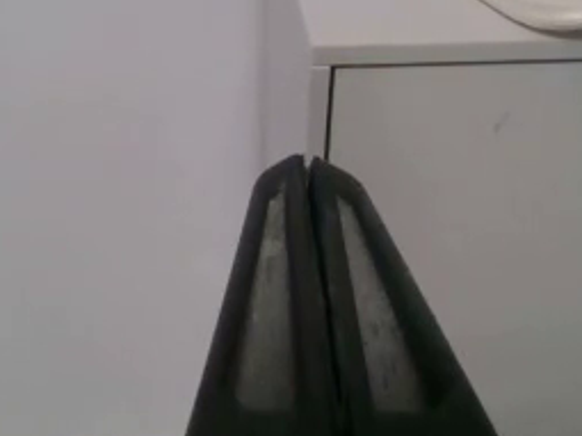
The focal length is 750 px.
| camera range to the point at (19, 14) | 0.511m. |
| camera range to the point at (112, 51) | 0.535m. |
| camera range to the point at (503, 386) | 0.436m. |
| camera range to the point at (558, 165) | 0.339m. |
